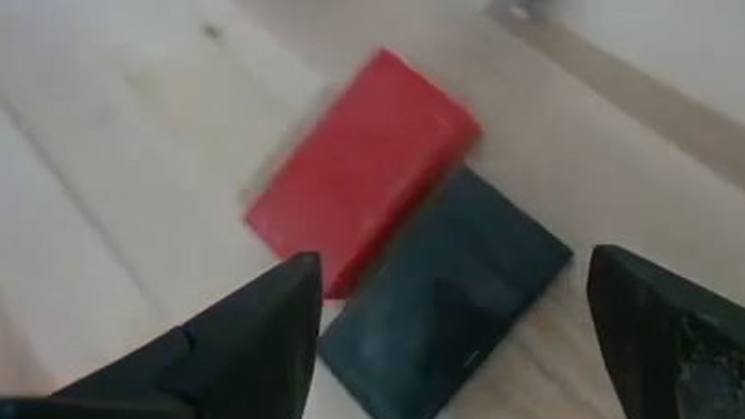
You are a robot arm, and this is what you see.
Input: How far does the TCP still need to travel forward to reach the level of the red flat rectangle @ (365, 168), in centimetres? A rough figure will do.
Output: 5 centimetres in the pointing direction.
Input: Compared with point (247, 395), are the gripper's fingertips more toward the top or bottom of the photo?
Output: The gripper's fingertips are nearer the top of the photo than point (247, 395).
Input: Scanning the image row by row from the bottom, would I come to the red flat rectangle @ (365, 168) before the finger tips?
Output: No.
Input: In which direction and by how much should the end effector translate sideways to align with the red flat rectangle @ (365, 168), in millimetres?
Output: About 22 millimetres left, I think.
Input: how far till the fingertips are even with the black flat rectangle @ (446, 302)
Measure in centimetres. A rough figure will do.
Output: Estimated 3 centimetres.
